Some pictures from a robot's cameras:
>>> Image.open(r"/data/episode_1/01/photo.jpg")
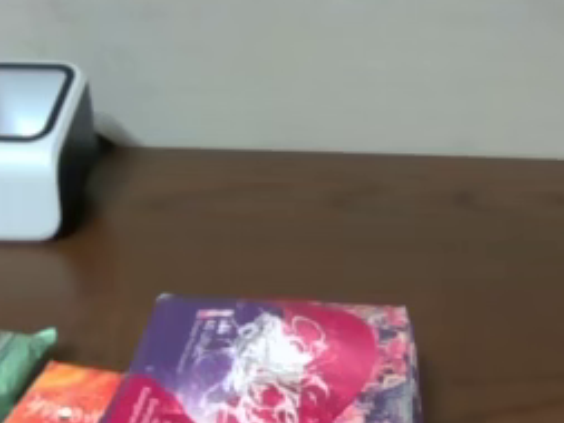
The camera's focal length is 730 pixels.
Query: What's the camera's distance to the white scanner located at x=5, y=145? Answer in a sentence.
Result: In this image, the depth of the white scanner located at x=5, y=145 is roughly 18.2 inches.
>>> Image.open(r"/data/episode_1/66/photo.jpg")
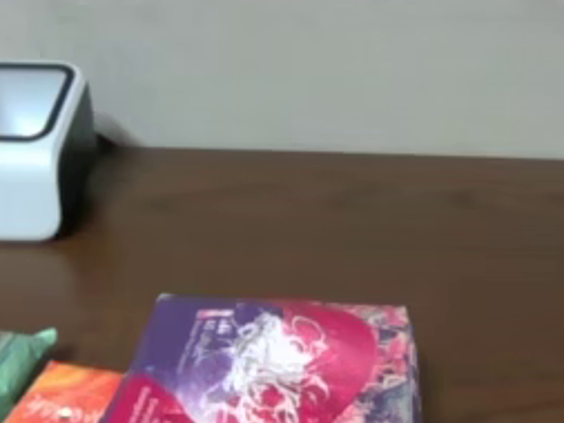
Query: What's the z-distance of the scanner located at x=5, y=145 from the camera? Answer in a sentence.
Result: The camera sees the scanner located at x=5, y=145 at a depth of 18.2 inches.
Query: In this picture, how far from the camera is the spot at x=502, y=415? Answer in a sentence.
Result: From the lens, the spot at x=502, y=415 is about 12.7 inches away.
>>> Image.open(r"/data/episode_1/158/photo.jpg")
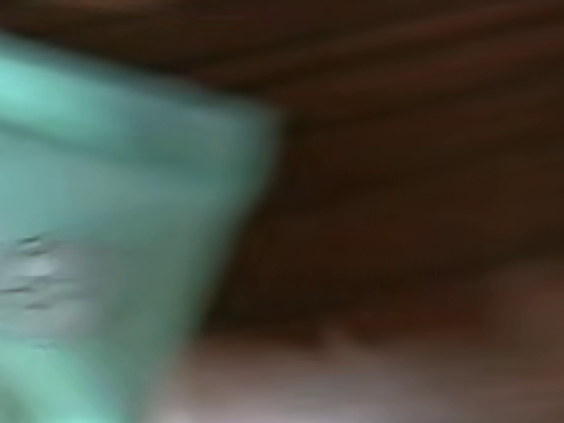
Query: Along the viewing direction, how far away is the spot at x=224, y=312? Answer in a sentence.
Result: The spot at x=224, y=312 sits 4.7 inches from the camera.
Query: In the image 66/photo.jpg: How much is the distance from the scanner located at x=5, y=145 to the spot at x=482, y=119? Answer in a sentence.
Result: The estimated distance from the spot at x=482, y=119 to the scanner located at x=5, y=145 is 13.8 inches.
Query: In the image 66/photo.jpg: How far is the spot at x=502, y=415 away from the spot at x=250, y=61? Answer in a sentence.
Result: Measured in 3D, the distance from the spot at x=502, y=415 to the spot at x=250, y=61 is 13.7 inches.
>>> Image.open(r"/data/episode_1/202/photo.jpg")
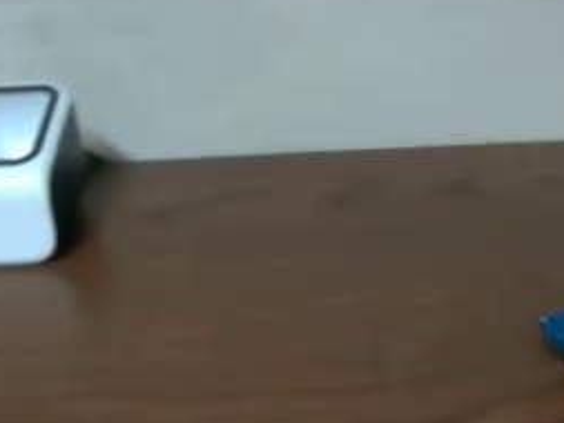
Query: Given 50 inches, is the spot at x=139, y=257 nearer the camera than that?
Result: yes
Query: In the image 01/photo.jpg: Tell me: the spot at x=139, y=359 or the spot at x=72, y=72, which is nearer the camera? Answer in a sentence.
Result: Between the spot at x=139, y=359 and the spot at x=72, y=72, the one more in the foreground is the spot at x=139, y=359.
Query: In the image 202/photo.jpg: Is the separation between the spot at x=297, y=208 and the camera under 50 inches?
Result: yes
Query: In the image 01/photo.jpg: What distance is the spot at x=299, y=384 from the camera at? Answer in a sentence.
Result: The distance from the camera to the spot at x=299, y=384 comes out to 10.6 inches.
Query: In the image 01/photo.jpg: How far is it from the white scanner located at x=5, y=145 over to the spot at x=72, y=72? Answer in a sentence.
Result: A straight line from the white scanner located at x=5, y=145 to the spot at x=72, y=72 would be 3.0 inches long.
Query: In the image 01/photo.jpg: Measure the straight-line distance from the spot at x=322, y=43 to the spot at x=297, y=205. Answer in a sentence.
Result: As the crow flies, the spot at x=322, y=43 to the spot at x=297, y=205 is 5.2 inches.
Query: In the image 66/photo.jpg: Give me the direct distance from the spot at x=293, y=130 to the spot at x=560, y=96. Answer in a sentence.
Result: The distance separating the spot at x=293, y=130 and the spot at x=560, y=96 is roughly 8.4 inches.
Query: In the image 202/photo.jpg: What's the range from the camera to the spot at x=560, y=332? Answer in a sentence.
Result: Measured from the camera, the spot at x=560, y=332 is 13.4 inches away.
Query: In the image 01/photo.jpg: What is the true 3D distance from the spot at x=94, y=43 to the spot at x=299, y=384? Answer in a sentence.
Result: Measured in 3D, the distance from the spot at x=94, y=43 to the spot at x=299, y=384 is 15.5 inches.
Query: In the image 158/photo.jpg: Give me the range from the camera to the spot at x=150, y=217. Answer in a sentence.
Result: From the look of it, the spot at x=150, y=217 is 4.5 inches from the camera.
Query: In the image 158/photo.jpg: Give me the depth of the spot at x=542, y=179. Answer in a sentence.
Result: Seen from the camera, the spot at x=542, y=179 lies at a depth of 4.5 inches.
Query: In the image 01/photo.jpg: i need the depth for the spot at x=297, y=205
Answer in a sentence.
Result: The spot at x=297, y=205 is at a depth of 20.3 inches.
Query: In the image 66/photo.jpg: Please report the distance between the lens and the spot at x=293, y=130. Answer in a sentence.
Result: The camera is separated from the spot at x=293, y=130 by 23.4 inches.
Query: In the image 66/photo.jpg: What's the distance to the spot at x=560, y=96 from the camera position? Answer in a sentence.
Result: The distance between the lens and the spot at x=560, y=96 is 22.0 inches.
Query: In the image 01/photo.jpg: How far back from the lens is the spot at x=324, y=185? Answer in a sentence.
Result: The camera is separated from the spot at x=324, y=185 by 21.4 inches.
